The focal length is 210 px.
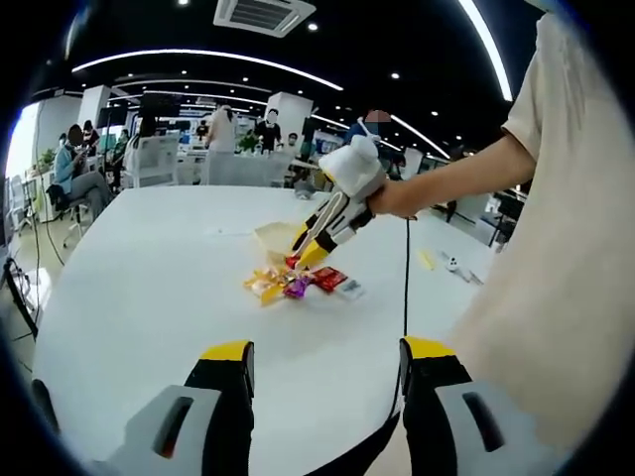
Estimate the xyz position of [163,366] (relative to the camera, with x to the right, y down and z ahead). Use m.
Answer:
(-0.218, 0.168, 0.184)

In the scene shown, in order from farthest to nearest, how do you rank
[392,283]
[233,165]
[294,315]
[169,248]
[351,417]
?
[233,165], [392,283], [169,248], [294,315], [351,417]

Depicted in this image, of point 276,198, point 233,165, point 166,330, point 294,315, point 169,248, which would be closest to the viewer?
point 166,330

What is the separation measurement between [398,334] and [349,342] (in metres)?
0.108

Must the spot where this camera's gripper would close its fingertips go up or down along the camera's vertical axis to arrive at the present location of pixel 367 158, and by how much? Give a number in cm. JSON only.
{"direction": "up", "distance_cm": 15.8}

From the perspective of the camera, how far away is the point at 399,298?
1.565 ft

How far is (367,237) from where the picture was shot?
815mm

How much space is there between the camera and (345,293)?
44.8 cm

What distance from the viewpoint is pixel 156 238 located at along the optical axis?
436mm

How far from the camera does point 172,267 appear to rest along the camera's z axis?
369 mm

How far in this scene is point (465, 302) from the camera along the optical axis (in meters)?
0.521

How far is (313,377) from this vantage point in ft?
0.826

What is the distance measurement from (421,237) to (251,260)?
0.877m

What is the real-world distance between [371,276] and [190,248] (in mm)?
478

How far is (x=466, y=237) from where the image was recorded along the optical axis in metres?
1.435

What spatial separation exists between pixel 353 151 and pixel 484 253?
141.8 centimetres

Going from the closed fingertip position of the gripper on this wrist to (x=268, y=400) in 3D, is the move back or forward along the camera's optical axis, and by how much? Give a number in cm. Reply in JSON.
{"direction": "forward", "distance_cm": 7.8}

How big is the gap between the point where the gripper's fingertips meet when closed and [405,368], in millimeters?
60

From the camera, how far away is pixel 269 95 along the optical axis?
5.191 meters

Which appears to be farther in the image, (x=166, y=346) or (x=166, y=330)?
(x=166, y=330)

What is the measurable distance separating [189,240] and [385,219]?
3.227 ft

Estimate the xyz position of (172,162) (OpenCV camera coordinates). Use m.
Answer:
(-1.516, -0.809, 1.585)

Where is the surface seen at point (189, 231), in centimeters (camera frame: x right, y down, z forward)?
(-38.8, -3.3, 51.6)

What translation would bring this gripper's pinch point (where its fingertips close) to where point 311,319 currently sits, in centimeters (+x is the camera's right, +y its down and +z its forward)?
(-1.9, 8.7, 23.3)

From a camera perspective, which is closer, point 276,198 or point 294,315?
point 294,315

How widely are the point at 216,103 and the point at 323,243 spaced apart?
277.13 inches

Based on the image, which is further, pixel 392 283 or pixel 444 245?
pixel 444 245
